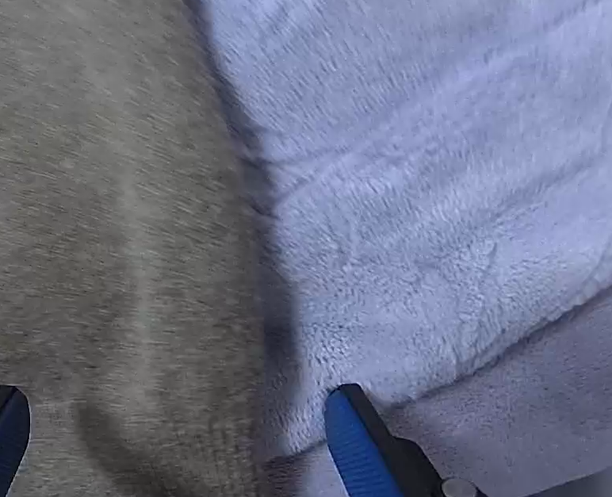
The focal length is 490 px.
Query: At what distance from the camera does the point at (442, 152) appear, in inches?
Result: 3.2
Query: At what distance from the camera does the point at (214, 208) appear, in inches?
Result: 3.6
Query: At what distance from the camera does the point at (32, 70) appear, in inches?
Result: 3.7
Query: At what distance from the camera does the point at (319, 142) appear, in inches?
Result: 3.4
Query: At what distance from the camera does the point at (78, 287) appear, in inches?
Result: 3.8
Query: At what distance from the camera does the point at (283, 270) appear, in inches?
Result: 3.8
